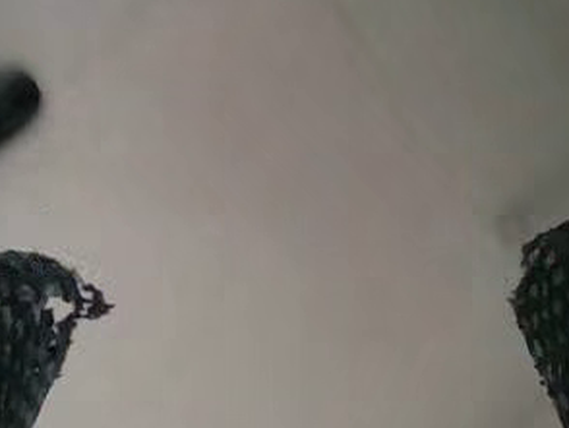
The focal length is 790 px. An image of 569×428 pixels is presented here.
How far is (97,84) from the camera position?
67.9cm

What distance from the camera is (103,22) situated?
67.5 centimetres

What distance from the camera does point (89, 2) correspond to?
2.202 feet

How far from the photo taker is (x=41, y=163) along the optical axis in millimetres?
674

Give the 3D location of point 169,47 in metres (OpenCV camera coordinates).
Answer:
(-0.103, -0.148, 0.691)

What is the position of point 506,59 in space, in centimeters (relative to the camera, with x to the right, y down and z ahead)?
(22.7, -16.0, 82.8)

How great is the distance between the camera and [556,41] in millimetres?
842

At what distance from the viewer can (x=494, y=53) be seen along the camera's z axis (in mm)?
822

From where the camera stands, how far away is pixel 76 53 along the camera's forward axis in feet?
2.21

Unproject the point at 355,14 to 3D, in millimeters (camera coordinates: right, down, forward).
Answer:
(65, -188, 744)

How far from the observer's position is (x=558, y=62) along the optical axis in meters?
0.85

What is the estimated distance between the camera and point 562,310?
0.300ft
